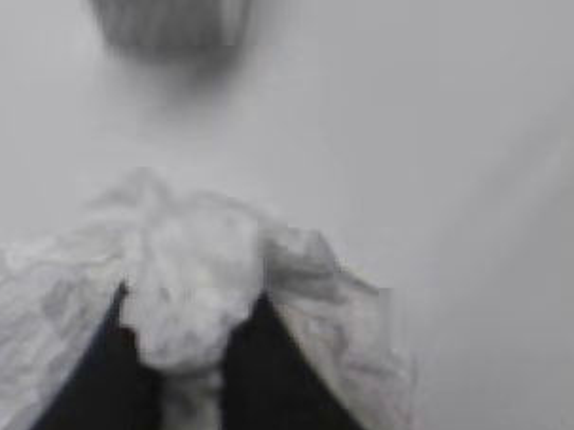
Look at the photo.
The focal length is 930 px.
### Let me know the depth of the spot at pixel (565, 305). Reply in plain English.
That's 10.5 inches.

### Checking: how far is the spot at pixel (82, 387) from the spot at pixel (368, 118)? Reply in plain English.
Roughly 7.7 inches in a straight line.

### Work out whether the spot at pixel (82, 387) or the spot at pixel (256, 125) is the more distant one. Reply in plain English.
The spot at pixel (256, 125) lies farther out.

